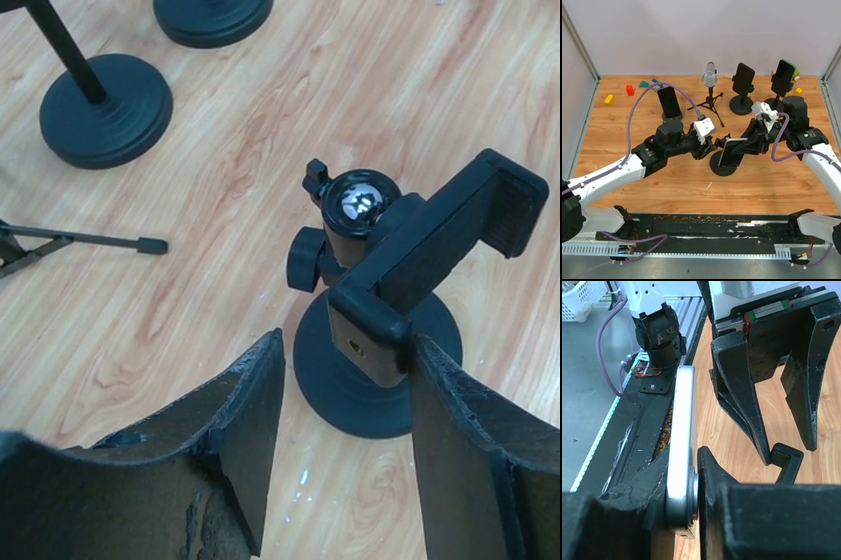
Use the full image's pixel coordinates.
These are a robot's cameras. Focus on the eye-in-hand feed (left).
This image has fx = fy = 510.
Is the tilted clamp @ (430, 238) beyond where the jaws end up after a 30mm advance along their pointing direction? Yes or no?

No

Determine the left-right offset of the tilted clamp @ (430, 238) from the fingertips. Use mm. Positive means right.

24

